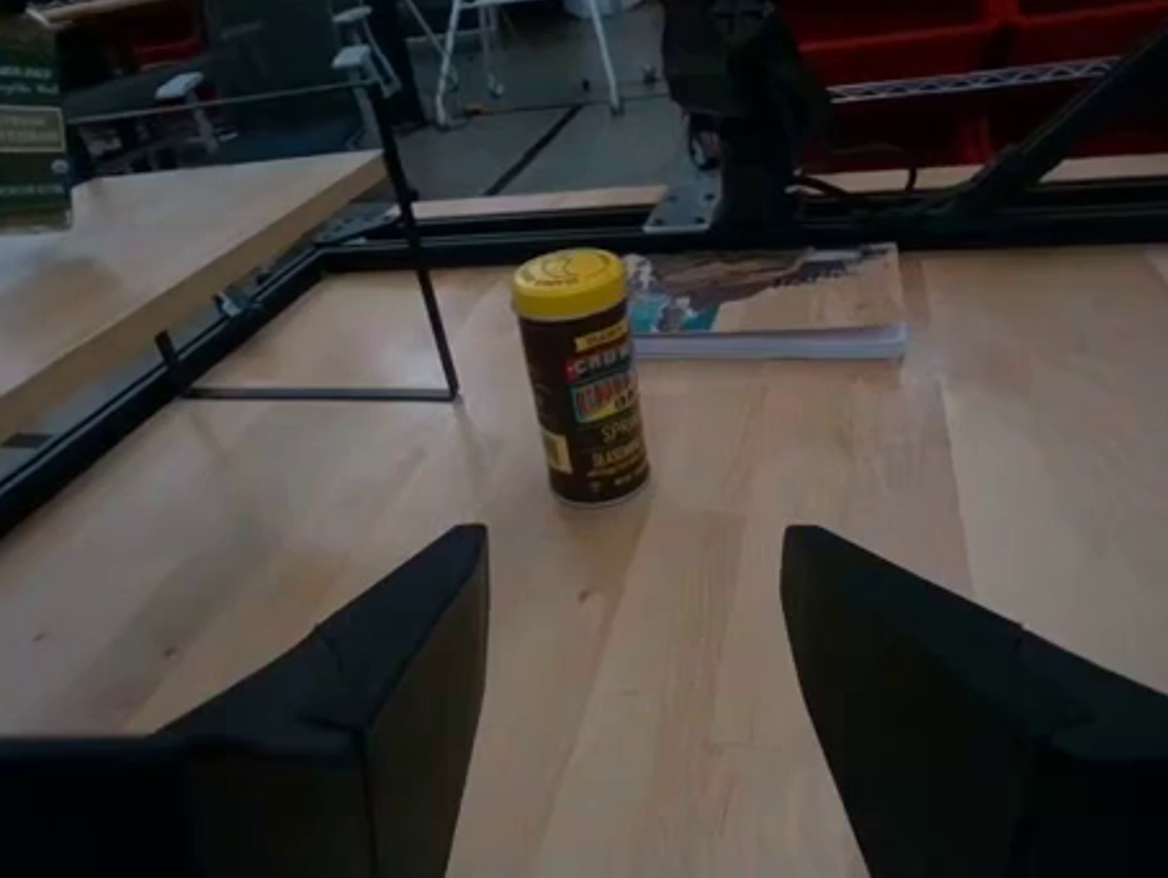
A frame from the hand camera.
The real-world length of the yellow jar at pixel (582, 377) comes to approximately 114 millimeters.
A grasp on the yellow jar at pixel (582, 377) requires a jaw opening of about 45 millimeters.
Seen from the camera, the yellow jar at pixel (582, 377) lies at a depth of 356 millimeters.
